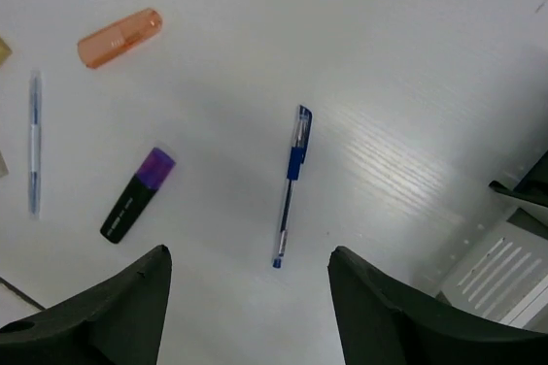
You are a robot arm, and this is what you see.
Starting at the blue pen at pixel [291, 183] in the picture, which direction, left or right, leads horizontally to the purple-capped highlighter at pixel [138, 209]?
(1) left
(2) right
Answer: (1) left
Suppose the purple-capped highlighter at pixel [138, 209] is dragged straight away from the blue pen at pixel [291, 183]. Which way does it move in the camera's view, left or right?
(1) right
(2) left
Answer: (2) left
